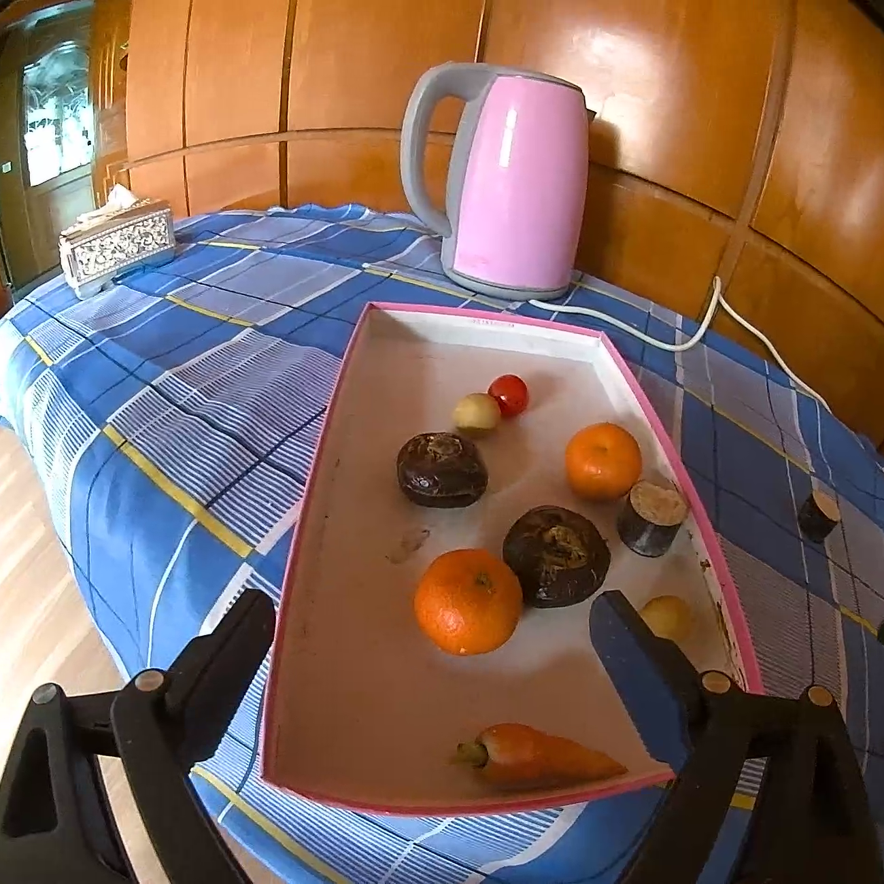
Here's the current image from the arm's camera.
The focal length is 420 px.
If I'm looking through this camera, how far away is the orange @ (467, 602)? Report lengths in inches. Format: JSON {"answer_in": 5.3}
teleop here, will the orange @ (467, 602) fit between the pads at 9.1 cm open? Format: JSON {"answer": true}
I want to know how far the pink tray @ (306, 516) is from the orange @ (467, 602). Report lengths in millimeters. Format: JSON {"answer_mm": 73}
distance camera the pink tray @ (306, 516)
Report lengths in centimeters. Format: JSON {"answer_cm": 16.4}
